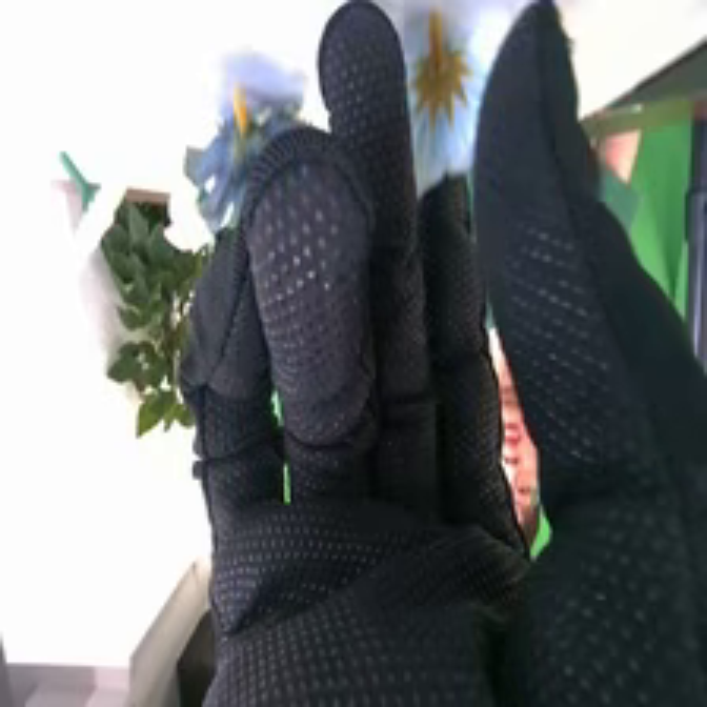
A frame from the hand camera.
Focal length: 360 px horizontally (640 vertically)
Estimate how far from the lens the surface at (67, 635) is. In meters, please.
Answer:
1.92
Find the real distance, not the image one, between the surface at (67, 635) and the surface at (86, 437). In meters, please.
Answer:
0.63
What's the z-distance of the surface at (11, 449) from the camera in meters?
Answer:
1.75
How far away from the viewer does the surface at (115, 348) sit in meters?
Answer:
1.94
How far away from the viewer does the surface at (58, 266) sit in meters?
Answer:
1.75
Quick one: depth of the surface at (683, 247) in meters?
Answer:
1.03
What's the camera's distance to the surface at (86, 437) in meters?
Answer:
1.89
